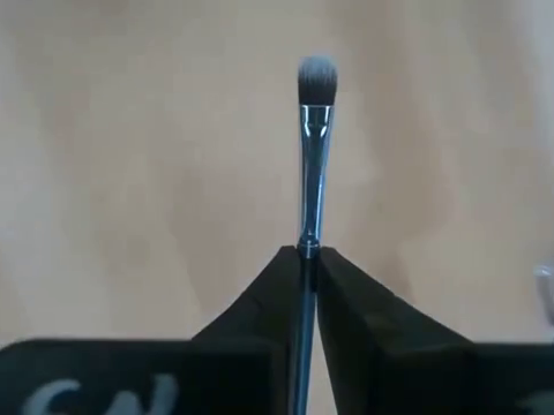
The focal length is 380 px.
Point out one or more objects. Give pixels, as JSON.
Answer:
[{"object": "makeup brush", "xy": [312, 137]}]

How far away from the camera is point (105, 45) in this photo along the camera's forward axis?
0.206 metres

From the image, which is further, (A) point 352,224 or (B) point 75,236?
(A) point 352,224

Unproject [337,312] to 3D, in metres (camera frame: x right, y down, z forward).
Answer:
(0.013, 0.024, 0.084)

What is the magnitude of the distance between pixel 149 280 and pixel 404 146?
18.4 cm

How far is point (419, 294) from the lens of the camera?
0.861ft

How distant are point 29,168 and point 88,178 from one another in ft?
0.102

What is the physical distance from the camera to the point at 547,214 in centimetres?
27.9

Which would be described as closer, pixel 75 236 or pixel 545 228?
pixel 75 236

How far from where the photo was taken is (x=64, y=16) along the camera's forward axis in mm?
201

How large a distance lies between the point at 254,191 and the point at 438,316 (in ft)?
0.524

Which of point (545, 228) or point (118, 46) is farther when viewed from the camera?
point (545, 228)

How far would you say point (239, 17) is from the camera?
220mm

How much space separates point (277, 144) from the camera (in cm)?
23.2

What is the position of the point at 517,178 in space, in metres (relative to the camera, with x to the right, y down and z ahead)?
(0.174, -0.021, 0.271)

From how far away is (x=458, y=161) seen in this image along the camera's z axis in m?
0.260

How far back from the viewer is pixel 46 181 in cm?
20.6

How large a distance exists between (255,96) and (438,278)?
0.580 feet
